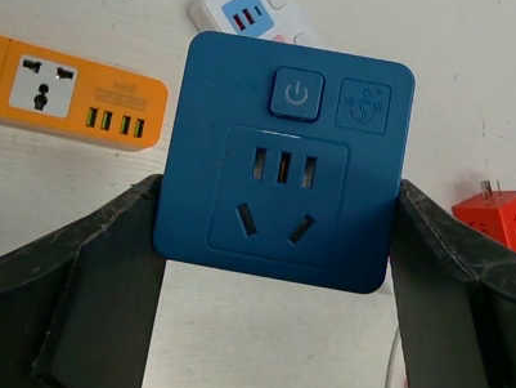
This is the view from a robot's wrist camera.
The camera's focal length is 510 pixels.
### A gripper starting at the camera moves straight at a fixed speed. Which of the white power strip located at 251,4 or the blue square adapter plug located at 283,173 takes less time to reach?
the blue square adapter plug

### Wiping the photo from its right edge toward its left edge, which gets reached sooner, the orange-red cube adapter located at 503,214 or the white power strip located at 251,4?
the orange-red cube adapter

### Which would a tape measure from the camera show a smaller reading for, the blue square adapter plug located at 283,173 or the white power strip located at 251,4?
the blue square adapter plug

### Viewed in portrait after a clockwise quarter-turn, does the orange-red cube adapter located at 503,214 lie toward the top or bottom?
bottom

